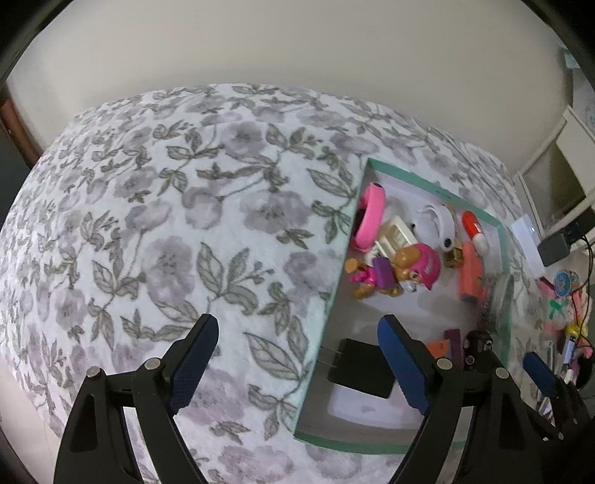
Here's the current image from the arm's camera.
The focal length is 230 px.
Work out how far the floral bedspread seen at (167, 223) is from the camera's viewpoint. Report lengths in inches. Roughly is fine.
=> 9 inches
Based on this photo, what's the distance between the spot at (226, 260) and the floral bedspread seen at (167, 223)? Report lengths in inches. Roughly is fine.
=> 3 inches
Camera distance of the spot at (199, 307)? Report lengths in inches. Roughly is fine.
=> 8 inches
